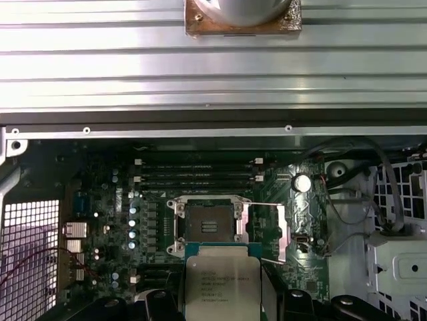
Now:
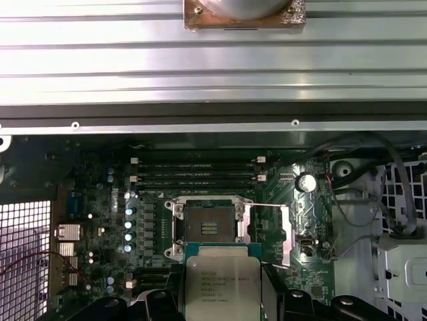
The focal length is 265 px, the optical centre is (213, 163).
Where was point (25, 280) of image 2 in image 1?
[36, 274]
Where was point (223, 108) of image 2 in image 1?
[223, 115]
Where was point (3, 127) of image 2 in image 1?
[20, 132]
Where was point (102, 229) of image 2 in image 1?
[107, 227]
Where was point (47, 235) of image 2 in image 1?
[55, 233]
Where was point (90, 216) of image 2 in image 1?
[96, 214]
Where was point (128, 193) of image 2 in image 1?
[132, 193]
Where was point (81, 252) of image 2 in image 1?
[87, 249]
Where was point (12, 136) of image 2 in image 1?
[28, 140]
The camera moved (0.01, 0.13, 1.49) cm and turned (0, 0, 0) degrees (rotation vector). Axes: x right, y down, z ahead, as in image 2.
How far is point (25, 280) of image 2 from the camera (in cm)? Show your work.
Same point in image 1: (36, 274)
Lens distortion: small
With the camera's turn undone = (36, 274) rotated by (0, 0, 0) degrees = (36, 274)
Disparity in x = 36 - 25 = 11 px
Pixels from centre = 36 - 213 = -177 px
Depth = (focal length · move right - pixels from centre · move ahead) / disparity = (265 · 0.01 - (-177) · 1.49) / 11 = (2.65 - (-263.73)) / 11 = 266.38 / 11 = 24.2 cm
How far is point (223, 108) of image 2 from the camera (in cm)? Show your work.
Same point in image 1: (223, 115)
Lens distortion: small
With the camera's turn undone = (223, 115) rotated by (0, 0, 0) degrees = (223, 115)
Disparity in y = 115 - 108 = 7 px, too small to triangulate
Depth ≈ 16.4 cm
